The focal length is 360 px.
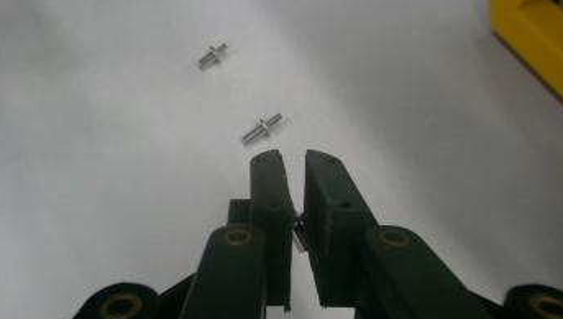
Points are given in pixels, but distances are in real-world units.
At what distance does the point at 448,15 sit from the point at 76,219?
21.0 centimetres

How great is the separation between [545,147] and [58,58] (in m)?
0.247

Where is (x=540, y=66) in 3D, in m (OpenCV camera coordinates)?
(0.113, -0.041, 0.163)

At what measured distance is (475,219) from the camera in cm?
15.4

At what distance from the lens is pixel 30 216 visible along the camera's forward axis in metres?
0.161

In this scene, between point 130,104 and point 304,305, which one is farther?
point 130,104

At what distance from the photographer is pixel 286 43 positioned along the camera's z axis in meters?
0.188

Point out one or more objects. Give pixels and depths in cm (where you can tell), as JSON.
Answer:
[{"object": "small silver metal pin", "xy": [296, 234]}, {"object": "white table", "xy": [77, 216], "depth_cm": 16.0}]

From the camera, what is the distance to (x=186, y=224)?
15.7 centimetres

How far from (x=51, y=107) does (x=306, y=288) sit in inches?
6.19

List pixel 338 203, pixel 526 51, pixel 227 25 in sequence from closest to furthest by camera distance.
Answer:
pixel 338 203 < pixel 526 51 < pixel 227 25

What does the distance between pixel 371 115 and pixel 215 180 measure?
79 millimetres

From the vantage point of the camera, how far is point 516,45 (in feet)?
0.552

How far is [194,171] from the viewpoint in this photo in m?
0.166

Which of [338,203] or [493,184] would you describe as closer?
[338,203]

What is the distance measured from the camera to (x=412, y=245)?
0.071 meters

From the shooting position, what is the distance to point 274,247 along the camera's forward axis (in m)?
0.080

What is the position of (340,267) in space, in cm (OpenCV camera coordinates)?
(1.3, 2.4, 8.0)
